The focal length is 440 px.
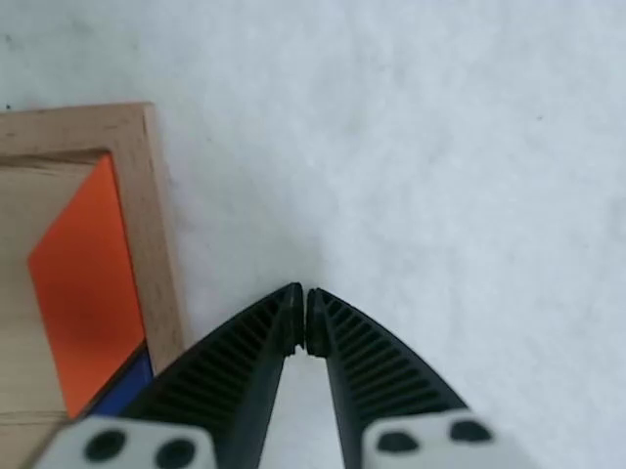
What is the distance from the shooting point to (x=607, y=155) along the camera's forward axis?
4.45 inches

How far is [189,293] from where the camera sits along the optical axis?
4.74 inches

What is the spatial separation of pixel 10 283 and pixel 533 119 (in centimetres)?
14.2

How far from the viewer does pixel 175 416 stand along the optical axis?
0.08 m

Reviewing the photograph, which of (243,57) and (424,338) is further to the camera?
(424,338)

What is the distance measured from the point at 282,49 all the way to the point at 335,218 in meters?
0.04

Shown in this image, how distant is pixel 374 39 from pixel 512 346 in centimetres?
9.3

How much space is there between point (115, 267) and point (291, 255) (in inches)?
1.71

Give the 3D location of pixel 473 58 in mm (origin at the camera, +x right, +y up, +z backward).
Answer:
(35, 42, -105)

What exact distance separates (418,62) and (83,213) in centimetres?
8.6

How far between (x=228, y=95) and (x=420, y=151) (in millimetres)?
49

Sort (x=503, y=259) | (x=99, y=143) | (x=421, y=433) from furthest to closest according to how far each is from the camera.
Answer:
(x=503, y=259), (x=99, y=143), (x=421, y=433)

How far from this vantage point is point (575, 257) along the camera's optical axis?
0.12 meters

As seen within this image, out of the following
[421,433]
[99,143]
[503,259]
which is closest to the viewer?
[421,433]

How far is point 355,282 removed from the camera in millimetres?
121

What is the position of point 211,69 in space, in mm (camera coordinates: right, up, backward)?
(-27, 39, -104)

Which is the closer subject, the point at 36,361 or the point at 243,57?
the point at 243,57

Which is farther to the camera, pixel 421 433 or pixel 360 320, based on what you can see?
pixel 360 320

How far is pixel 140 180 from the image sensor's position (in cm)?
10.3

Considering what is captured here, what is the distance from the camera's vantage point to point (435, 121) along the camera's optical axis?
10.9 cm

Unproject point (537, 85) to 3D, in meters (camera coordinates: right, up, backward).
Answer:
(0.051, 0.036, -0.107)

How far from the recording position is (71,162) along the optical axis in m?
0.11

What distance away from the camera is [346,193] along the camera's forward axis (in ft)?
0.37
